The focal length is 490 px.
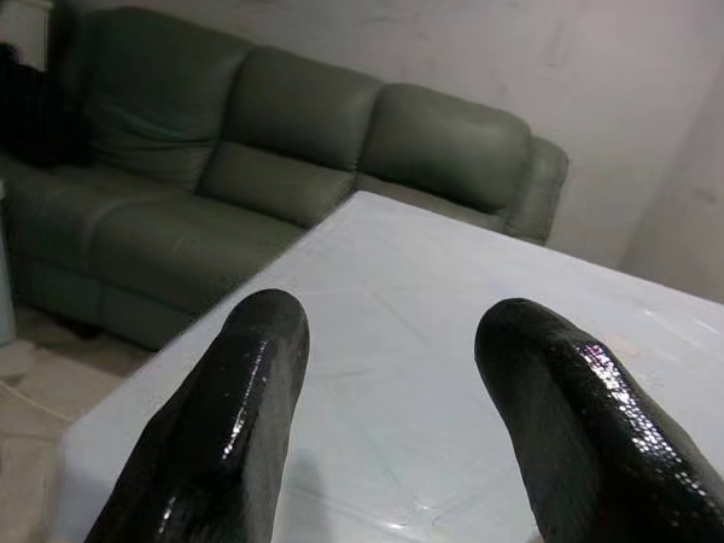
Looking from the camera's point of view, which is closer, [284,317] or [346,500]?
[284,317]

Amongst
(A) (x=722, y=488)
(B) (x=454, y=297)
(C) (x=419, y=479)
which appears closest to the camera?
(A) (x=722, y=488)

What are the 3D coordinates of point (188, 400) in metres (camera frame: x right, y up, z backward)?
(-0.023, -0.017, -0.064)

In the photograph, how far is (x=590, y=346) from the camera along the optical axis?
75mm

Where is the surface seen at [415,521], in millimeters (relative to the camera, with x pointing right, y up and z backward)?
(25, -118, -229)

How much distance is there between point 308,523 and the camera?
0.211 meters

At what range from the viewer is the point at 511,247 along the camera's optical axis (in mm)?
836

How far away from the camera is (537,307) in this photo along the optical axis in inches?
3.68

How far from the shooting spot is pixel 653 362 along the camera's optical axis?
0.523 meters

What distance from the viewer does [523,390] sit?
0.084m

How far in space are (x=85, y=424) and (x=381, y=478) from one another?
0.144 meters

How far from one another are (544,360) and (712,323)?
2.785ft

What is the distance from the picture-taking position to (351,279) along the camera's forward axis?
49.4 cm

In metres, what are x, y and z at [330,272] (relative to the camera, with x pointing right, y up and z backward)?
(-0.032, -0.001, -0.494)

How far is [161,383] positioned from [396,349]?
179 millimetres

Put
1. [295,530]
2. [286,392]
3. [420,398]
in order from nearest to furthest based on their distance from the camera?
[286,392] → [295,530] → [420,398]

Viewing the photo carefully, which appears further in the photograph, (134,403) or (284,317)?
(134,403)

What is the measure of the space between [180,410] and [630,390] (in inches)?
2.38

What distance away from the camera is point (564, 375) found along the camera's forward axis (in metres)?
0.071

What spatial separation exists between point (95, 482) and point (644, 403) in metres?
0.216

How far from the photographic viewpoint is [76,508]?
0.685 feet

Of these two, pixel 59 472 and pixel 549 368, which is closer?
pixel 549 368

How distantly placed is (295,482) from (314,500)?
1.3cm
